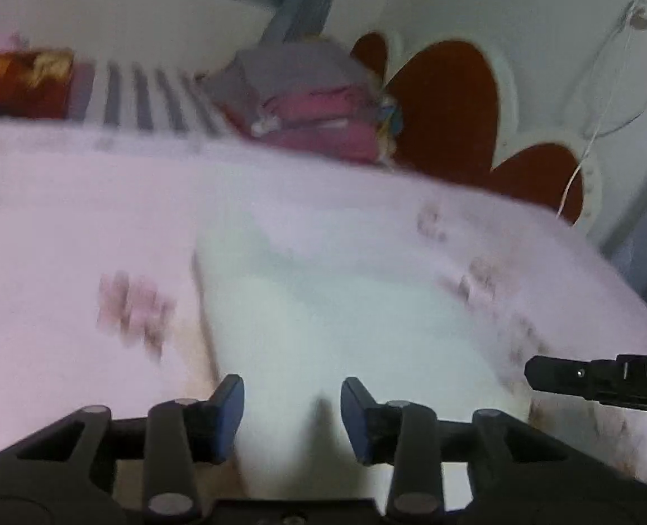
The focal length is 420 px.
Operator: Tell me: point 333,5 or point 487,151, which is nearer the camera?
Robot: point 487,151
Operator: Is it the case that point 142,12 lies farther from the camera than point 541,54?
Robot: yes
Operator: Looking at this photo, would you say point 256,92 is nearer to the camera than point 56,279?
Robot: no
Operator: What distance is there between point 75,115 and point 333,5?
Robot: 1.27 m
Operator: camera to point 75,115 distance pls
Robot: 0.94 m
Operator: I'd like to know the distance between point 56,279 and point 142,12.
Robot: 1.60 m
